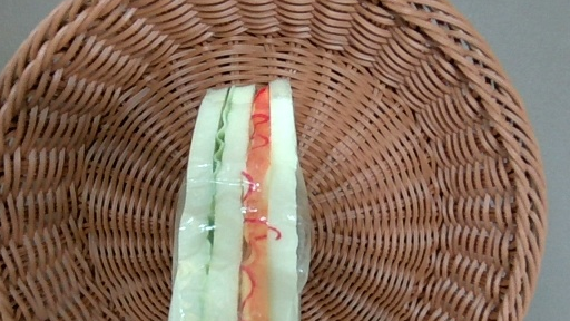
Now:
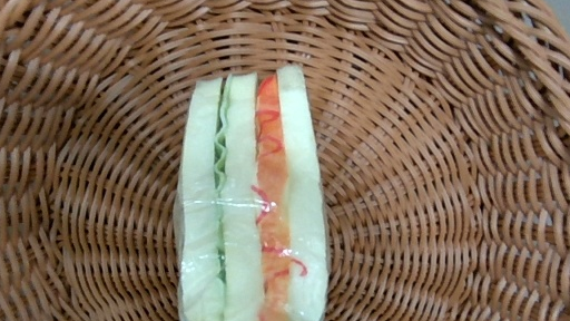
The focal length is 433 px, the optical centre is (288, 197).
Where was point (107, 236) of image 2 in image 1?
[127, 223]
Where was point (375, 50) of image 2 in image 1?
[349, 66]
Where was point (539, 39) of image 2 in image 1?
[474, 59]
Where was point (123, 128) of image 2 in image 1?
[141, 132]
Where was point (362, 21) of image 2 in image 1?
[338, 43]
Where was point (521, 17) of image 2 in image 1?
[459, 42]
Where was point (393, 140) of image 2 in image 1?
[365, 140]
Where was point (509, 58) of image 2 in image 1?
[452, 73]
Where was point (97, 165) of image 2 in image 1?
[119, 163]
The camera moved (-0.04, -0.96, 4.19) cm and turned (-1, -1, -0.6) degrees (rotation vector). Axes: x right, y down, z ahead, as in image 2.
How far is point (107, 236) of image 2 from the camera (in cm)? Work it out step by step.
Match in image 1: (127, 223)
Lens distortion: small
Corrected for the turn = (127, 223) rotated by (1, 1, 0.6) degrees = (135, 214)
Shift in x = 135 − 107 = 28 px
Pixels from centre = 135 − 288 = -153 px
Depth = (focal length × move right − pixels from centre × move ahead) ÷ shift = (433 × (-0.04) − (-153) × 4.19) ÷ 28 = (-17.32 − (-641.07)) ÷ 28 = 623.75 ÷ 28 = 22.3 cm
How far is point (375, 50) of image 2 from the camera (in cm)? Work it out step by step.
Match in image 1: (349, 66)
Lens distortion: small
Corrected for the turn = (349, 66) rotated by (1, 1, 0.6) degrees = (359, 58)
Shift in x = 359 − 375 = -16 px
Pixels from centre = 359 − 288 = 71 px
Depth = (focal length × move right − pixels from centre × move ahead) ÷ shift = (433 × (-0.04) − 71 × 4.19) ÷ (-16) = (-17.32 − 297.49) ÷ (-16) = -314.81 ÷ (-16) = 19.7 cm
